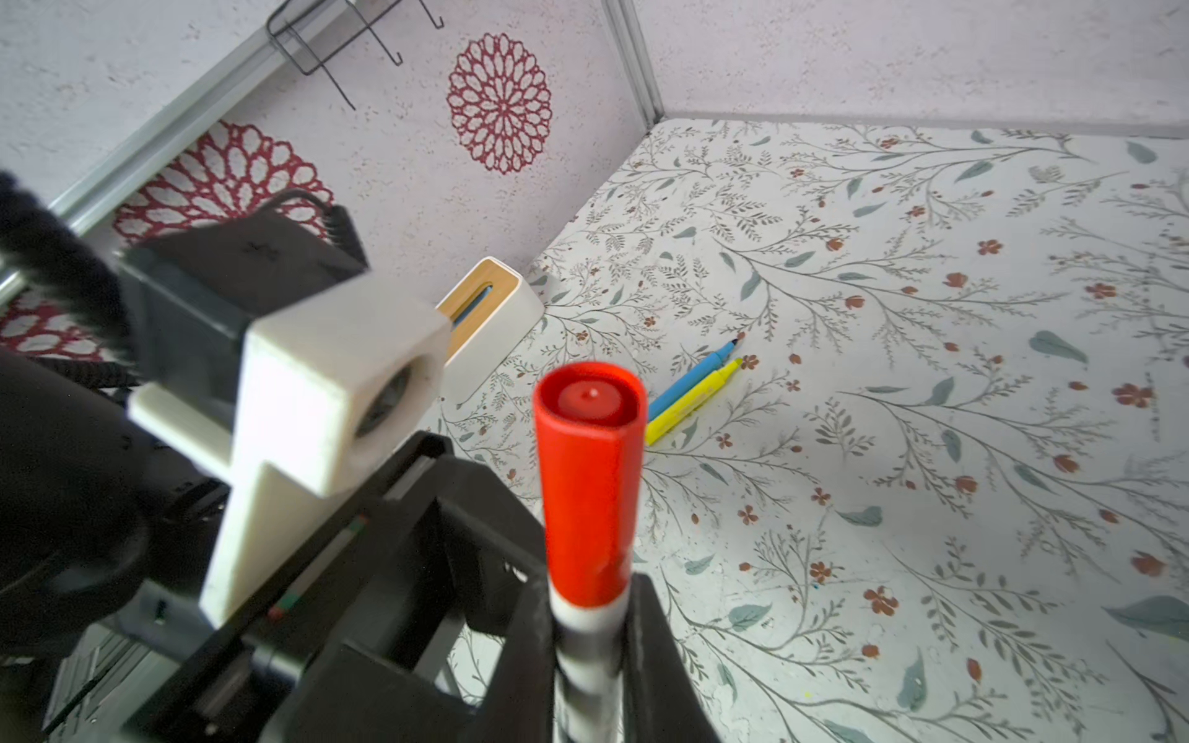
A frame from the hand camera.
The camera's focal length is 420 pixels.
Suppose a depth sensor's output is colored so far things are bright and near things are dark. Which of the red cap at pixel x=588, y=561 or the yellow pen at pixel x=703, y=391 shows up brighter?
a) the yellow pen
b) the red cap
a

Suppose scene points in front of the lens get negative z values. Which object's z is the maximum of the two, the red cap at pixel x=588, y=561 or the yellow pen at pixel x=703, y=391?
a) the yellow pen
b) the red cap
b

